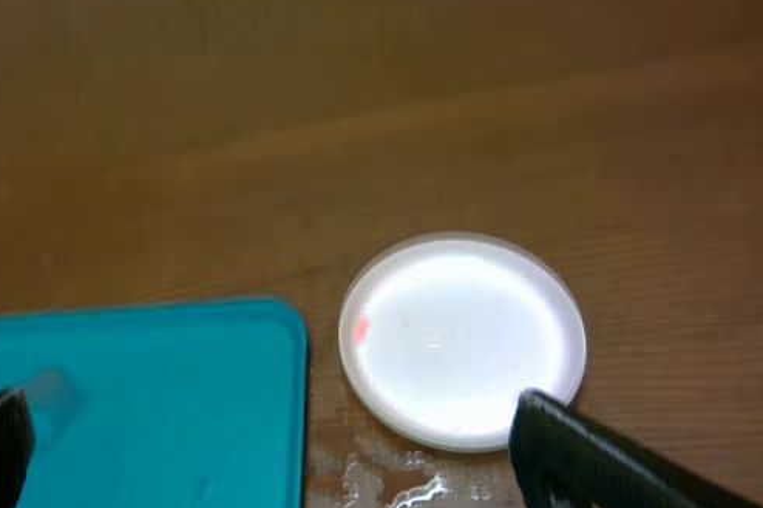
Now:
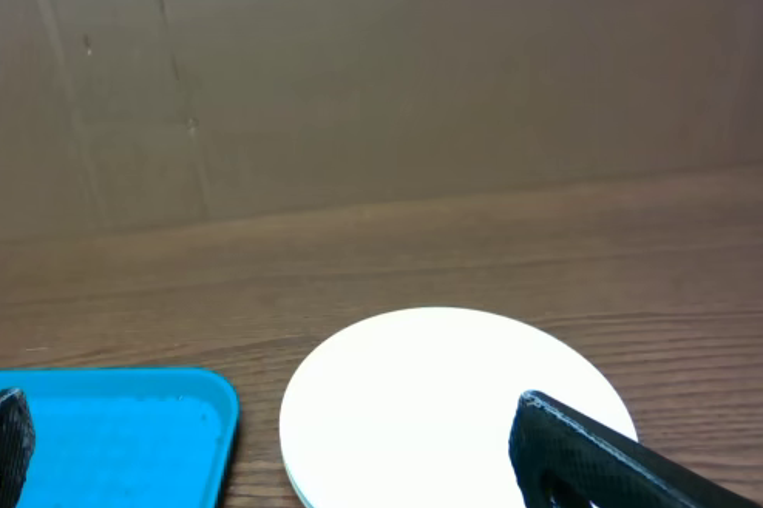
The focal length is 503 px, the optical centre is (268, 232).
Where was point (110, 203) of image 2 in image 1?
[146, 129]
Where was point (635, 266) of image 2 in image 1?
[618, 174]
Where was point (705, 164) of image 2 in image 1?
[706, 45]
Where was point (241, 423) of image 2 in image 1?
[307, 340]
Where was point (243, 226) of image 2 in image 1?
[272, 142]
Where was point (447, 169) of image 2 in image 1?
[458, 72]
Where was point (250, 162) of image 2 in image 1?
[273, 83]
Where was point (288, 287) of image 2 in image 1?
[324, 211]
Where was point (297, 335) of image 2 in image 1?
[338, 260]
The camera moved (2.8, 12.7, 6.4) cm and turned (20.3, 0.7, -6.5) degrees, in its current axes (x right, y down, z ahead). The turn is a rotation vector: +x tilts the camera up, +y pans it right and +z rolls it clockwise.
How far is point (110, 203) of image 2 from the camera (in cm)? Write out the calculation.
Match in image 1: (146, 129)
Lens distortion: small
Without the rotation = (146, 129) rotated by (-20.3, -0.7, 6.5) degrees = (143, 295)
Shift in y = 295 − 203 = 92 px
Pixels from centre = 295 − 232 = 63 px
Depth = (focal length × move down − pixels from centre × move ahead) ÷ shift = (503 × 12.7 − 63 × 6.4) ÷ 92 = (6388.1 − 403.2) ÷ 92 = 5984.9 ÷ 92 = 65.1 cm
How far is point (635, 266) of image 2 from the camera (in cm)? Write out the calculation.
Match in image 1: (618, 174)
Lens distortion: small
Without the rotation = (618, 174) rotated by (-20.3, -0.7, 6.5) degrees = (616, 396)
Shift in y = 396 − 266 = 130 px
Pixels from centre = 396 − 232 = 164 px
Depth = (focal length × move down − pixels from centre × move ahead) ÷ shift = (503 × 12.7 − 164 × 6.4) ÷ 130 = (6388.1 − 1049.6) ÷ 130 = 5338.5 ÷ 130 = 41.1 cm
